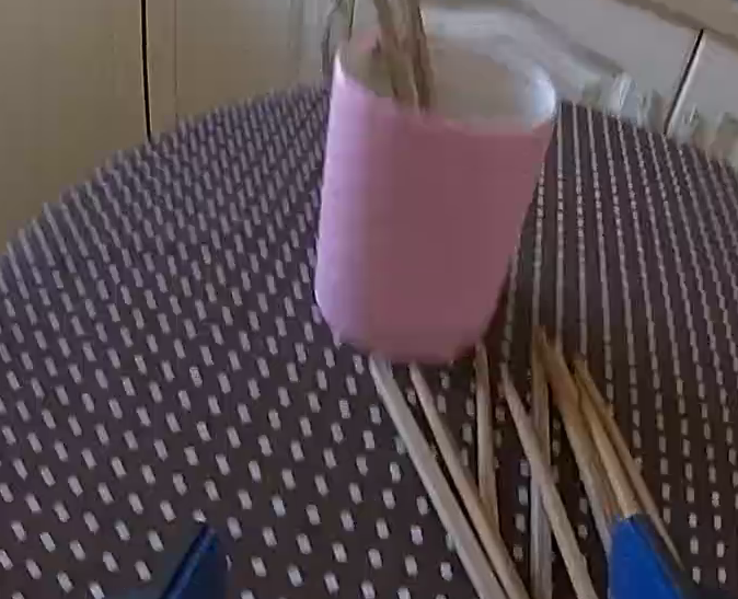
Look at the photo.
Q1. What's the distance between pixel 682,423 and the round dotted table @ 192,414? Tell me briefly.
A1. About 20 centimeters.

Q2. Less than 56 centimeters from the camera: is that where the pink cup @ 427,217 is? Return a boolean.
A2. true

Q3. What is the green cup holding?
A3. The cup is pink; it holds wooden sticks.

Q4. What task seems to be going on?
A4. The gripper seems to be putting thin wooden sticks into a cup.

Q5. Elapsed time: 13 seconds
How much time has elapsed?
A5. 13 seconds

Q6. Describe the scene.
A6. A pink cup with a white inside stands on a round, dark surface covered in small pale dashes, with a few thin wooden sticks in it. More wooden sticks lie on the surface in front of it, and two blue gripper tips show at the bottom edge. Pale cabinet-like panels are in the background.

